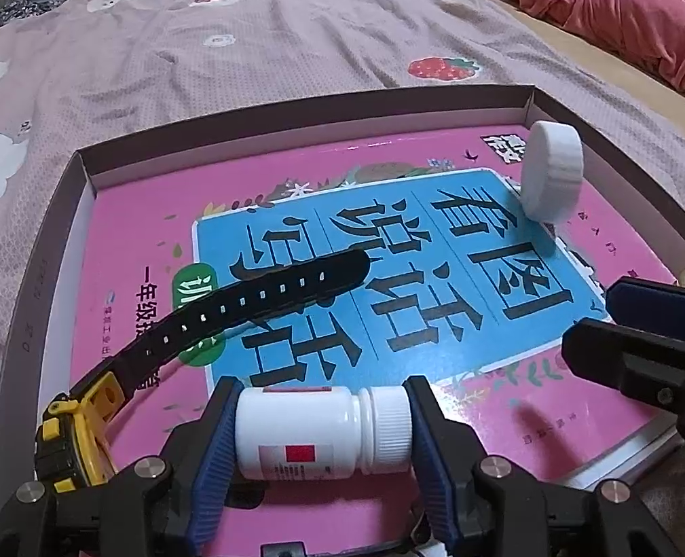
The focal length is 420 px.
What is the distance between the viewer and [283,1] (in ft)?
1.607

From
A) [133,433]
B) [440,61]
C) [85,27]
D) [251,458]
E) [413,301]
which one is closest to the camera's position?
[251,458]

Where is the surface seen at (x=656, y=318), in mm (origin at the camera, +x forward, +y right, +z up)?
(120, 115, -14)

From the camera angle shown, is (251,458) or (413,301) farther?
(413,301)

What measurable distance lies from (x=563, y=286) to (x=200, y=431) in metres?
0.159

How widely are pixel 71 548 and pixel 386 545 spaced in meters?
0.072

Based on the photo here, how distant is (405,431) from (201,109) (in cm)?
28.6

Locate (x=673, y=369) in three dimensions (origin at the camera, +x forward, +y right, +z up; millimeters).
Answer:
(83, 88, -24)

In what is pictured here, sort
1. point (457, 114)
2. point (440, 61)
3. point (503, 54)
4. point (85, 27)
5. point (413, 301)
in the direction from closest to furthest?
1. point (413, 301)
2. point (457, 114)
3. point (440, 61)
4. point (503, 54)
5. point (85, 27)

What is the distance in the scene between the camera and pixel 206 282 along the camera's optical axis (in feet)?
0.555

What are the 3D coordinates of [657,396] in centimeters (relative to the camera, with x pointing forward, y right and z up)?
(8.4, 8.3, -3.1)

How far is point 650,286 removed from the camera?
121mm

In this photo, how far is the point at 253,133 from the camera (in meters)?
0.225

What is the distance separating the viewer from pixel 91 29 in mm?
449

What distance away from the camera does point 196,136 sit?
215mm

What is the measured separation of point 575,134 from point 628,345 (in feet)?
0.365

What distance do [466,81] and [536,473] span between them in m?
0.329

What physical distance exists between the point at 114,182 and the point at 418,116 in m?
0.190

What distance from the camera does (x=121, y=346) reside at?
0.145 m

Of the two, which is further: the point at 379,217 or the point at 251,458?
the point at 379,217

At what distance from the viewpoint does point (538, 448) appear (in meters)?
0.122

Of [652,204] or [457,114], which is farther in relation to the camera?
[457,114]

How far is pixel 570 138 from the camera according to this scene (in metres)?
0.162
